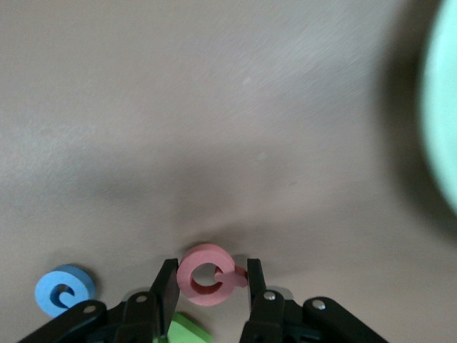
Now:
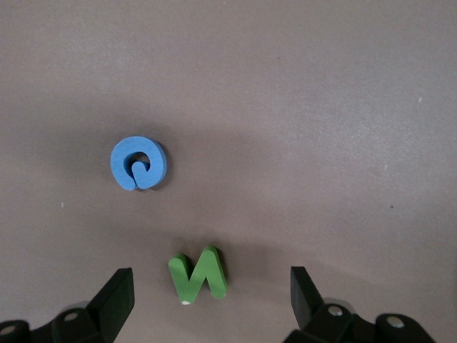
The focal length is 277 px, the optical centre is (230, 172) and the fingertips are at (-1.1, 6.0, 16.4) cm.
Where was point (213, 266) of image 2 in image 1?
[183, 332]
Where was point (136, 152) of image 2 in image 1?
[57, 285]
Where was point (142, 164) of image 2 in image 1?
[67, 293]
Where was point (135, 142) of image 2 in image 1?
[54, 277]
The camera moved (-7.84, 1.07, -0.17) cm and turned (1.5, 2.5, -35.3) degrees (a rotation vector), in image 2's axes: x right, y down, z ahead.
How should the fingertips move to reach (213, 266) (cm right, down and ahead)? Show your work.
Match in image 1: (183, 332)
Lens distortion: small
Without the rotation = (183, 332) rotated by (-1.5, -2.5, 35.3) degrees = (82, 282)
Disparity in x = 82 - 213 = -131 px
Pixels from centre = 82 - 230 = -148 px
Depth = (focal length · move right - pixels from centre · move ahead) / disparity = (277 · (-7.84) - (-148) · (-0.17)) / (-131) = (-2171.68 - 25.16) / (-131) = -2196.84 / (-131) = 16.8 cm
Right of the camera = (x - centre x) · depth / focal length = (213 - 230) · 16.8 / 277 = -1.0 cm
Down from the camera = (y - centre y) · depth / focal length = (266 - 172) · 16.8 / 277 = 5.7 cm
From the fingertips = (right, down, depth) - fingertips = (-1.0, 5.7, 16.8) - (-1.1, 6.0, 16.4) = (0.1, -0.3, 0.4) cm
Between the fingers? yes
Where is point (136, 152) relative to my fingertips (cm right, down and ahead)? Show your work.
Match in image 1: (57, 285)
Lens distortion: small
Without the rotation = (57, 285) rotated by (-1.5, -2.5, 35.3) degrees = (2, 167)
Disparity in x = 2 - 136 = -134 px
Pixels from centre = 2 - 230 = -228 px
Depth = (focal length · move right - pixels from centre · move ahead) / disparity = (277 · (-7.84) - (-228) · (-0.17)) / (-134) = (-2171.68 - 38.76) / (-134) = -2210.44 / (-134) = 16.5 cm
Right of the camera = (x - centre x) · depth / focal length = (136 - 230) · 16.5 / 277 = -5.6 cm
Down from the camera = (y - centre y) · depth / focal length = (152 - 172) · 16.5 / 277 = -1.2 cm
From the fingertips = (right, down, depth) - fingertips = (-5.6, -1.2, 16.5) - (-1.1, 6.0, 16.4) = (-4.5, -7.2, 0.1) cm
Between the fingers? no
